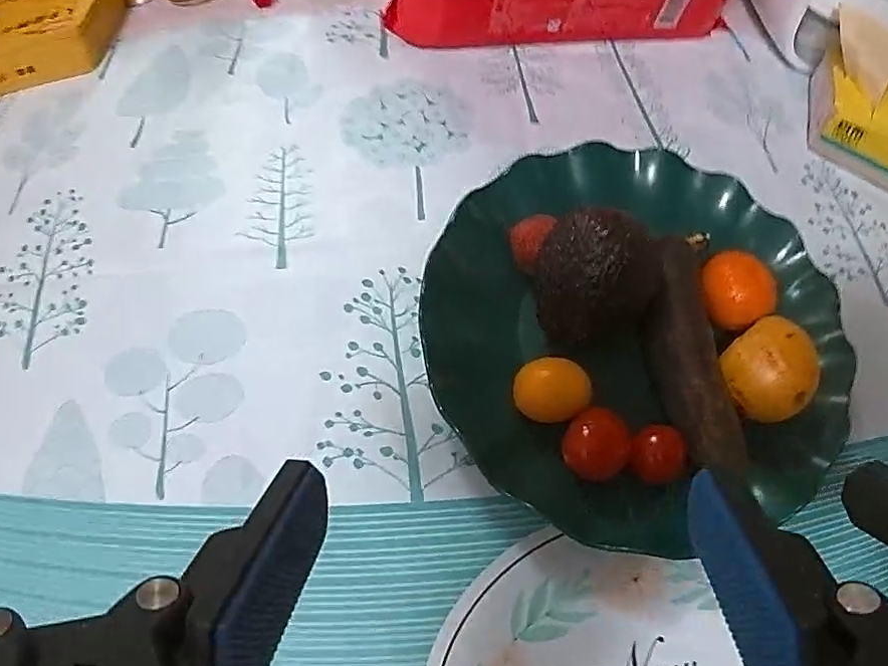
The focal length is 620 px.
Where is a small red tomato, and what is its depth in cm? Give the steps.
Position in the image: (596, 441)
Opposite edges: (587, 479), (605, 407)
Size in the image = √((605 - 587)² + (479 - 407)²) = 74 px
Physical size ≈ 3.3 cm
Depth = focal length · physical size / size in the image = 620 · 3.3 / 74 = 27.6 cm
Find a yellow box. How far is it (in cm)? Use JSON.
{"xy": [43, 33], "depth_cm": 34.6}
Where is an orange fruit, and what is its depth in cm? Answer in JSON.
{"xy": [741, 287], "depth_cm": 30.6}
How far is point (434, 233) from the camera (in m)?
0.346
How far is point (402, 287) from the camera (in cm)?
32.6
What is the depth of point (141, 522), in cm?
24.7
